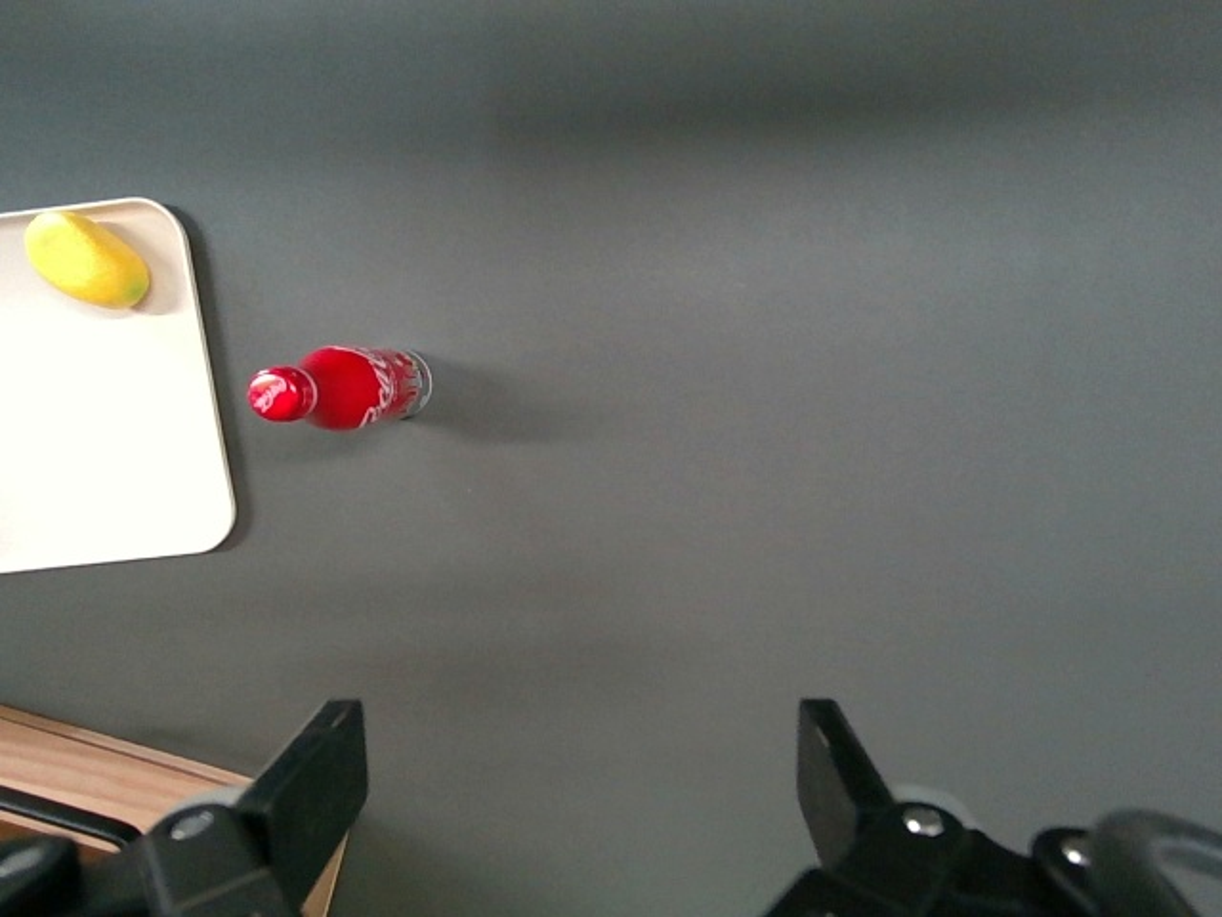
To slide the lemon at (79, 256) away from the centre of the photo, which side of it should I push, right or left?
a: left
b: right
b
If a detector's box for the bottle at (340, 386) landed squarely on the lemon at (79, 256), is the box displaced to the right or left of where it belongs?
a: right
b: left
b
